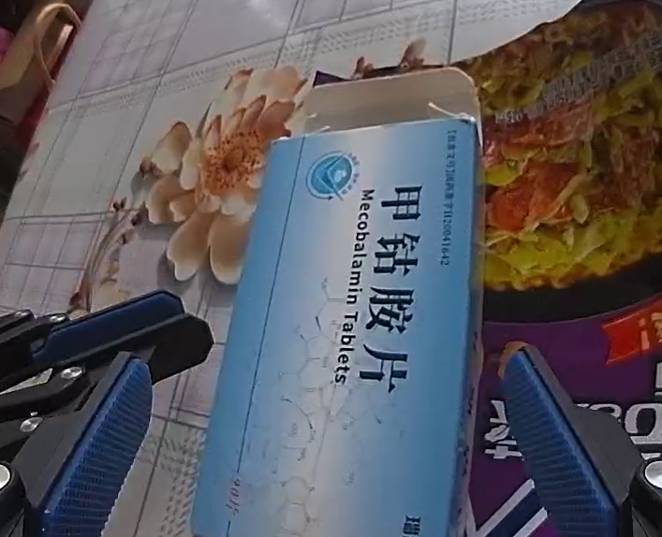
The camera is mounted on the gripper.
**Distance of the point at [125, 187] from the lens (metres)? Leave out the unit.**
0.301

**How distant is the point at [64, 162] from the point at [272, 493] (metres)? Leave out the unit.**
0.299

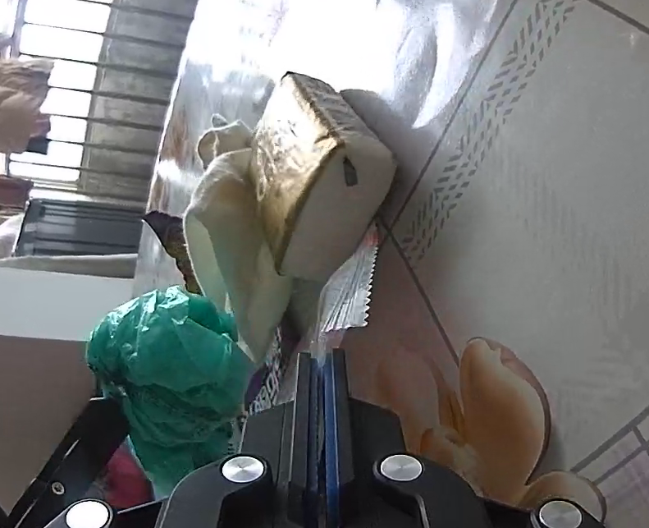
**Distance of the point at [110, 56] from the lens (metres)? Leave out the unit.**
2.114

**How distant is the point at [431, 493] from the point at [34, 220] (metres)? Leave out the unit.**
1.993

